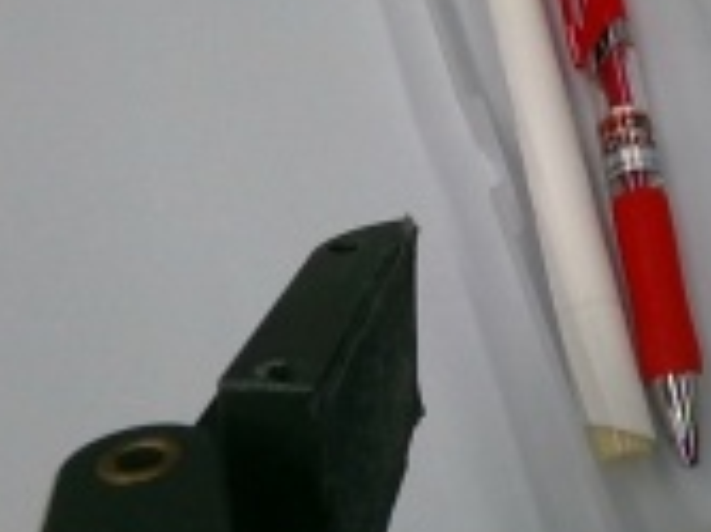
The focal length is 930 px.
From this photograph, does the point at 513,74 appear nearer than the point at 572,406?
No

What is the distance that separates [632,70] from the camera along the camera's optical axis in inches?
7.55

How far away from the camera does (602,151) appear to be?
19.6 centimetres

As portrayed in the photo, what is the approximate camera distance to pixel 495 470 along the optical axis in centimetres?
17.6

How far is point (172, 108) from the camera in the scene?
231 mm

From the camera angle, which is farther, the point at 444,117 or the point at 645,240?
the point at 444,117

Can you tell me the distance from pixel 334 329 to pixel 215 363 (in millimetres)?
125

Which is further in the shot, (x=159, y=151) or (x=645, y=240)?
(x=159, y=151)

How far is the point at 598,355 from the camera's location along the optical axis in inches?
6.77

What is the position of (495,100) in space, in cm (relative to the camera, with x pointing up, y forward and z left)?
(3.8, 21.0, -3.3)

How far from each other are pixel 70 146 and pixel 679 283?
145 millimetres

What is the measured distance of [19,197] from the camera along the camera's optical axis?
232mm

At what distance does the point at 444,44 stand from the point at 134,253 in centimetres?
8.4

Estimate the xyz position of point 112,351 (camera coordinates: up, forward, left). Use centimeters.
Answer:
(-1.7, 20.9, 4.9)

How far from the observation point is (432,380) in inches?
7.36

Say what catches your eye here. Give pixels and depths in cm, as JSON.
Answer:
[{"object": "slim white stick", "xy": [542, 159], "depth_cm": 19.3}, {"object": "red pen", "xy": [627, 159], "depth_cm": 18.2}]

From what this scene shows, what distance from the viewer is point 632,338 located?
0.175 metres

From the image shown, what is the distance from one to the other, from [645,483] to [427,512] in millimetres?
41
